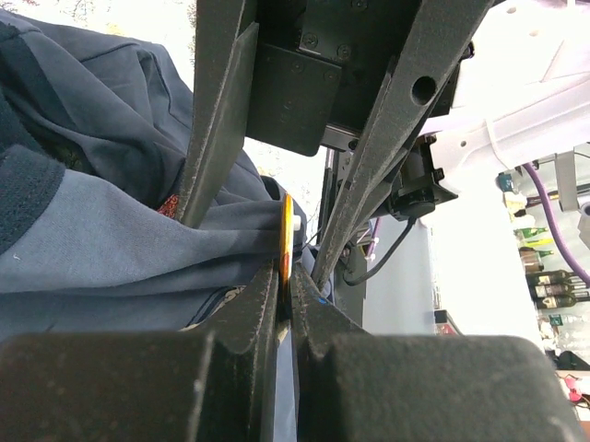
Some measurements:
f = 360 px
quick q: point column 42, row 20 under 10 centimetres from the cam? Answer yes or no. no
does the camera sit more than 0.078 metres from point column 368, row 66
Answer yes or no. yes
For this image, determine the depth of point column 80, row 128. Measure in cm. 20.9
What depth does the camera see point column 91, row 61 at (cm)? 22.4
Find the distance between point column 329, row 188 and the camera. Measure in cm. 48.5
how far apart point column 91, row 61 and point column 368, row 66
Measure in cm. 17.7
